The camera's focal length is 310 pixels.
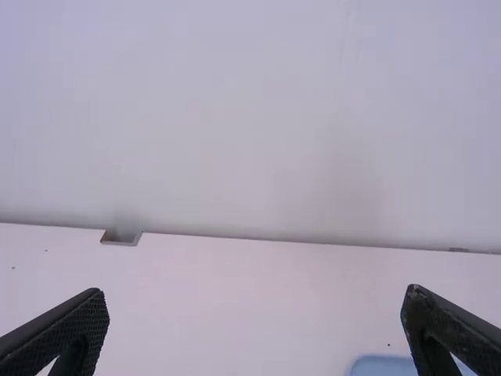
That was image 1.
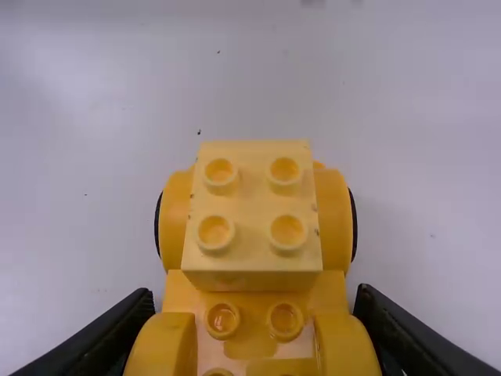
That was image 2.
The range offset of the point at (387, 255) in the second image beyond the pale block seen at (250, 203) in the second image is 1.3 inches.
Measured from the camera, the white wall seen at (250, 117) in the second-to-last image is 16.2 inches away.
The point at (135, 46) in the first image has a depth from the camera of 14.5 inches.
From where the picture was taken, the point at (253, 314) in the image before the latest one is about 16.5 inches away.
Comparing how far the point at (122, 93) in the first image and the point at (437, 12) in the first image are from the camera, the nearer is the point at (437, 12) in the first image.
